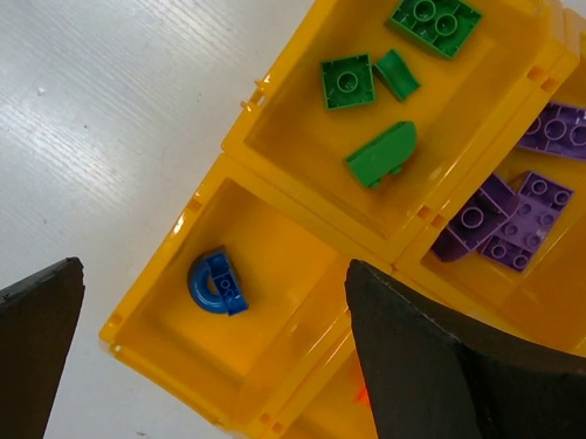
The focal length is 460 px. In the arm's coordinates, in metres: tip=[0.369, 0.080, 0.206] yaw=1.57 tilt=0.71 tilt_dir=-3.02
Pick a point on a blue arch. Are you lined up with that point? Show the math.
Blue arch: at (218, 283)
Going straight down, the gripper lands at: (251, 195)
Gap right in the picture ≈ -0.022 m
Gap up in the picture ≈ -0.063 m
Picture right, in the arm's axes = (cos(yaw), sin(yaw)) = (cos(1.57), sin(1.57)) = (0.001, 1.000)
Picture up, in the arm's axes = (-sin(yaw), cos(yaw)) = (-1.000, 0.001)
Move = gap right × picture right + gap up × picture up = -0.022 × (0.001, 1.000) + (-0.063) × (-1.000, 0.001) = (0.063, -0.022) m
New position = tip + move = (0.369, 0.080) + (0.063, -0.022) = (0.432, 0.058) m
Length of the move = √(0.063² + (-0.022)²) = 0.067 m
Lined up (within 0.02 m)? 0.067 ≥ 0.02, so no
